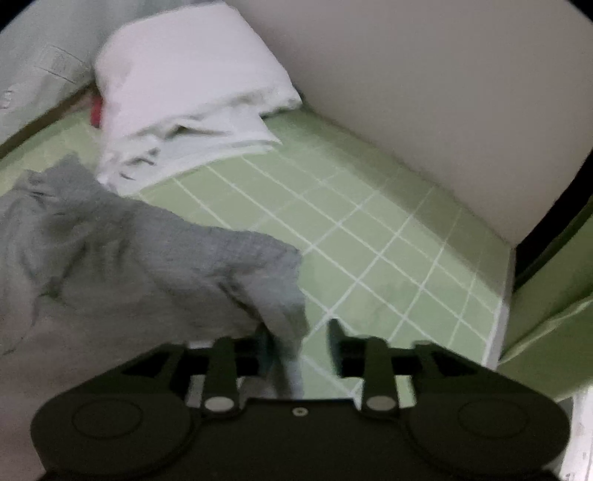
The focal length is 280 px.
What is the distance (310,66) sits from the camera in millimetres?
320

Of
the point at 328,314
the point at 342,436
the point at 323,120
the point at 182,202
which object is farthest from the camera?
the point at 323,120

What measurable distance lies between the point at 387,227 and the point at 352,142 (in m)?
0.151

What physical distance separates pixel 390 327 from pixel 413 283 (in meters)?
0.049

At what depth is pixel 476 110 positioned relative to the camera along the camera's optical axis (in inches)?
9.01

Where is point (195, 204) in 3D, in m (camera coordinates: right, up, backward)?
(-0.090, 0.046, -0.217)

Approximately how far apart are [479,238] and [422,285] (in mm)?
128

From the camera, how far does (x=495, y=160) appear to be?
244 mm

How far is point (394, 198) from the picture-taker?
276mm

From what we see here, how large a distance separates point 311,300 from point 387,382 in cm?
12.0

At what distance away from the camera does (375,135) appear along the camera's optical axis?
33.2 cm

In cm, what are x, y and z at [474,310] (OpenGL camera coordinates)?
(15.1, -4.6, -20.7)

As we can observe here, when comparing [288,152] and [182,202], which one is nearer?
[182,202]

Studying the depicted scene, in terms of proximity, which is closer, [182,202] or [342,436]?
[342,436]

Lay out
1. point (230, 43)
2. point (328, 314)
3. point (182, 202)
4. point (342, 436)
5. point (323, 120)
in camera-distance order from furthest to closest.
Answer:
point (323, 120) → point (230, 43) → point (182, 202) → point (328, 314) → point (342, 436)

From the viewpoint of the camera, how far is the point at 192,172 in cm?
24.0

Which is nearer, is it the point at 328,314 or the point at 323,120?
the point at 328,314

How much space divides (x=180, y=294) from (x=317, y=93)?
333 millimetres

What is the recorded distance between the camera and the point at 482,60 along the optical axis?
0.189m

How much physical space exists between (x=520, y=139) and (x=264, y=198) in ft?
0.926

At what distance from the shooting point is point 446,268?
229 millimetres

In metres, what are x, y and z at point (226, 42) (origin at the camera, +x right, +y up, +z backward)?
(-0.091, 0.256, -0.244)

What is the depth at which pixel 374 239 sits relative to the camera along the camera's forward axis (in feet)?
0.762
